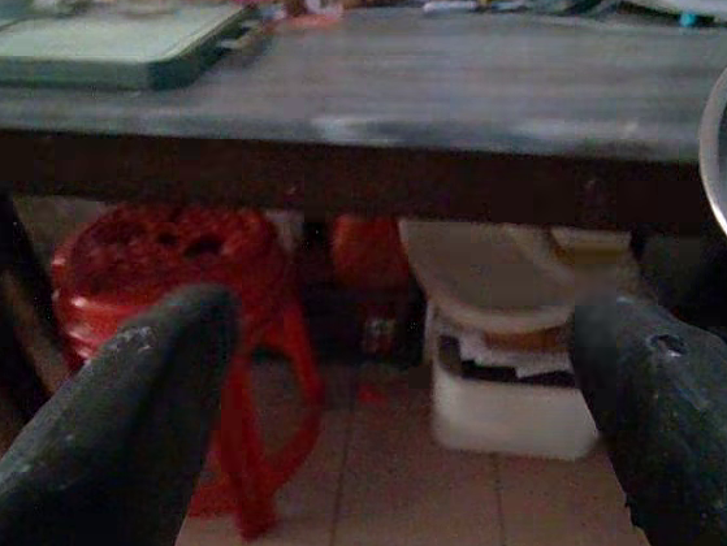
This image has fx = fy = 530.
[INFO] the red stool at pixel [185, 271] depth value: 625 mm
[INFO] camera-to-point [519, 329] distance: 818 mm
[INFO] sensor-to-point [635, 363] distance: 77 mm
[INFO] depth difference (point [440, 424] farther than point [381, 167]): 557 mm
